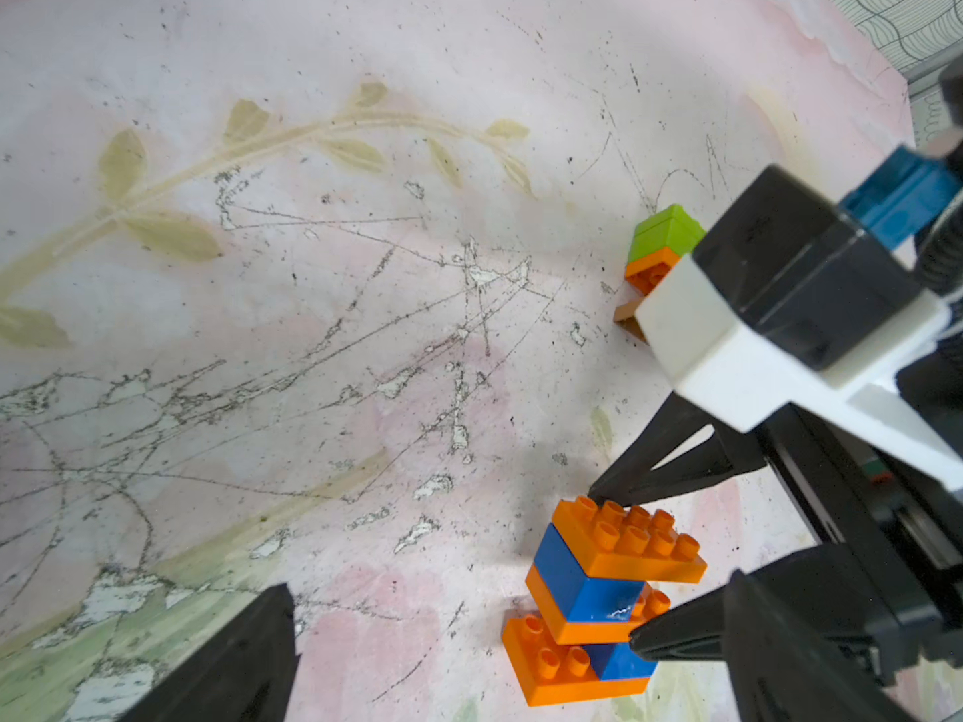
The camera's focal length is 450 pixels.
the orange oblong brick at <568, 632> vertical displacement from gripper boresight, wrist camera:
0.077 m down.
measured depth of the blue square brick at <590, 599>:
0.171 m.
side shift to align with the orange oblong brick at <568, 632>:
0.021 m to the right.
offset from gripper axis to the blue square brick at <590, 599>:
0.030 m to the right, then 0.066 m down.
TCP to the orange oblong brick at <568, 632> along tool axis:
0.046 m.
